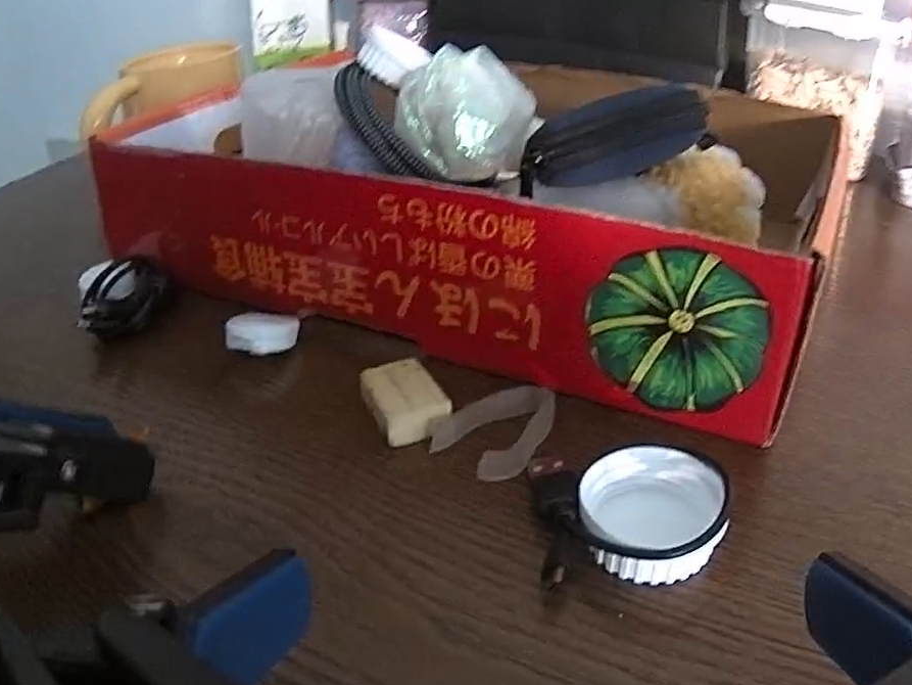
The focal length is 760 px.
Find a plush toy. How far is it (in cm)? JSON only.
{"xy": [720, 195], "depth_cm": 30.8}
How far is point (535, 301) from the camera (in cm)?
25.2
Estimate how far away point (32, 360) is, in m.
0.27
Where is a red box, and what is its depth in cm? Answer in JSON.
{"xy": [674, 325], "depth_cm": 23.7}
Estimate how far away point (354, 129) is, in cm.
31.1
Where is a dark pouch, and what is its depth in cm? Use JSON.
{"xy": [618, 136], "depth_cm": 25.8}
